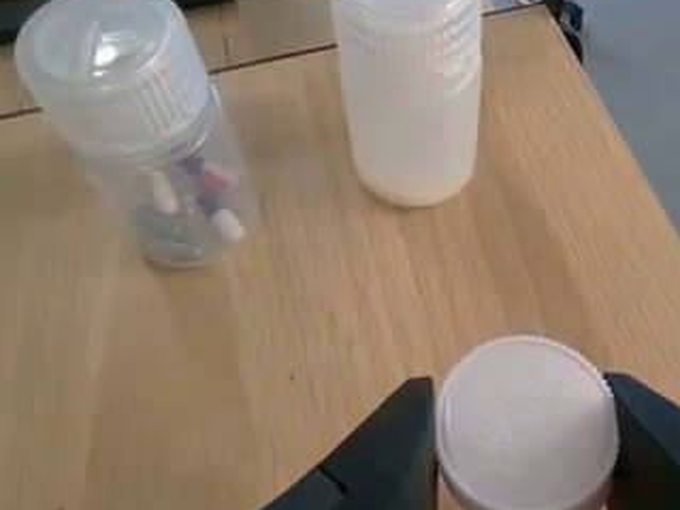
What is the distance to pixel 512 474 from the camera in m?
0.08

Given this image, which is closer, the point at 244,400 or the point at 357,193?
the point at 244,400

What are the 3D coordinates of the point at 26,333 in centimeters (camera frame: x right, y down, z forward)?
(-7.5, 1.9, 18.1)

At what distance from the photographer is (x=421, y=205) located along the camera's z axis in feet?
0.60

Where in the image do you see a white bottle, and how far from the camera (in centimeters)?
(408, 84), 14.9 centimeters

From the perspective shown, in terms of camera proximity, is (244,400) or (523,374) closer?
(523,374)

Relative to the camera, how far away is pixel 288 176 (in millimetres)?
201

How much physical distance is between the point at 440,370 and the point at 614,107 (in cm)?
151.7

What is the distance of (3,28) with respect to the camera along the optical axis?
0.21 metres

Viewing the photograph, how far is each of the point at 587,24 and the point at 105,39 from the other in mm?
1743

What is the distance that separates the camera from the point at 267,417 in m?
0.17

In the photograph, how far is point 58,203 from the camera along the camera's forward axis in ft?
0.66

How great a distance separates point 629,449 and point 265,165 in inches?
5.69

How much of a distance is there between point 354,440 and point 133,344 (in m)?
0.11

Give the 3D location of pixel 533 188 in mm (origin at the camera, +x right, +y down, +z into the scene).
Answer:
(54, -18, 187)

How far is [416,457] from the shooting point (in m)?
0.08

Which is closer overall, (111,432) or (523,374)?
(523,374)

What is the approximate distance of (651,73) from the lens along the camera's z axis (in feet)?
5.10

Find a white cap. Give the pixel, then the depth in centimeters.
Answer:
[523,461], 8.5 centimeters
